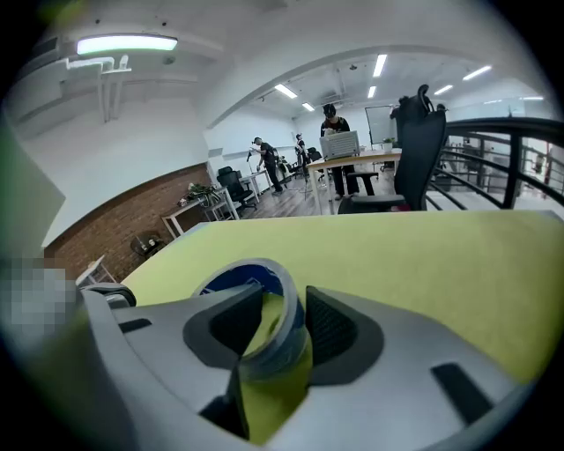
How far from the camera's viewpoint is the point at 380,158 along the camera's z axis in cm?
102.6

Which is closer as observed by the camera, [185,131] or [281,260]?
[281,260]

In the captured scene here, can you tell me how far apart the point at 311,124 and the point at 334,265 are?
6.797 m

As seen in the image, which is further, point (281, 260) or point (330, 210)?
point (330, 210)

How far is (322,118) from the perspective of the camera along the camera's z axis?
4741 millimetres

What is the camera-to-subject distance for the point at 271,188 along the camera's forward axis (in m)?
4.460

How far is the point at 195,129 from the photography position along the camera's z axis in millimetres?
2231

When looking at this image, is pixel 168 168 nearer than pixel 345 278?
No

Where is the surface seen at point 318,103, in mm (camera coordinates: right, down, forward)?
(1556, -5147, 4468)

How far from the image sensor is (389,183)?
2.264 metres

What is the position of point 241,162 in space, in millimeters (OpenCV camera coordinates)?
(-1181, -1738, 3528)

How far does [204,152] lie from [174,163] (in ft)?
2.441

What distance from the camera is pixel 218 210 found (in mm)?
2957

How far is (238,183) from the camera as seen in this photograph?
3.005m

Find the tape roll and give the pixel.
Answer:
[287,286]

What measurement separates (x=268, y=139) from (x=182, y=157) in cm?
321.1

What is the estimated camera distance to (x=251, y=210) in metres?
3.012

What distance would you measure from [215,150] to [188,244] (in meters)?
3.074
